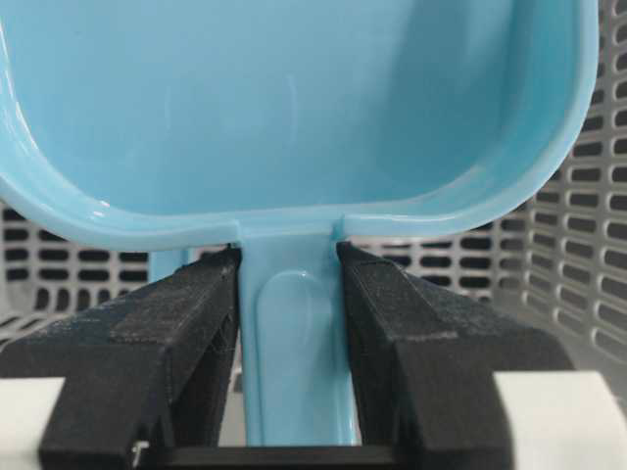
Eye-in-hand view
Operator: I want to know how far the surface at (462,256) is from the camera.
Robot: ~449mm
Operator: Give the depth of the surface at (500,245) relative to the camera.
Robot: ~455mm
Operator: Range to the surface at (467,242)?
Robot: ~450mm
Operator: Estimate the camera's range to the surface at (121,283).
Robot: ~447mm
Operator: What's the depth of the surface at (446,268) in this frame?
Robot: ~448mm
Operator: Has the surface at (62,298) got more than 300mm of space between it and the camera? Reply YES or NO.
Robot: YES
